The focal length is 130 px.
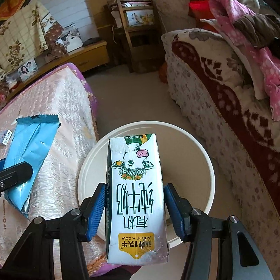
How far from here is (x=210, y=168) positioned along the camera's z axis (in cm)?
21.2

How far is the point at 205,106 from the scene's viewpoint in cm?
47.5

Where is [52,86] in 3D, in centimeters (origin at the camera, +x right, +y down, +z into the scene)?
(-30.7, -20.3, 37.5)

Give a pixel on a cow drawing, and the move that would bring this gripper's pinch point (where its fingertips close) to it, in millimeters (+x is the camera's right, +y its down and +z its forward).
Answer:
(133, 162), offset (1, -30, -15)

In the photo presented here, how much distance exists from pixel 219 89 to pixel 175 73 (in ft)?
1.18

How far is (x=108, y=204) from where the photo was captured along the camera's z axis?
0.299ft

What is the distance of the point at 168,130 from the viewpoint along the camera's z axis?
285mm

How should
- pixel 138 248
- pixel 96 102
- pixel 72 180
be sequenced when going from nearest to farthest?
pixel 138 248
pixel 72 180
pixel 96 102

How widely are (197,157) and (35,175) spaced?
0.27 meters

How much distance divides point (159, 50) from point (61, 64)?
0.99 m

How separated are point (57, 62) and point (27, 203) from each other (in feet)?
4.73

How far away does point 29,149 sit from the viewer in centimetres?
9.8

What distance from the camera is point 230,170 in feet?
1.44

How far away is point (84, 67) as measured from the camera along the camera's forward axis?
1168 mm

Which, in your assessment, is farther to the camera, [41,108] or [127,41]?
[127,41]

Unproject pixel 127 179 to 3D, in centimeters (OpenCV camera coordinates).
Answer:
(-1.0, 3.1, 10.2)

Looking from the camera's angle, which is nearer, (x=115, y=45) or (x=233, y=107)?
(x=233, y=107)

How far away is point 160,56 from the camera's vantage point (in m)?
1.13
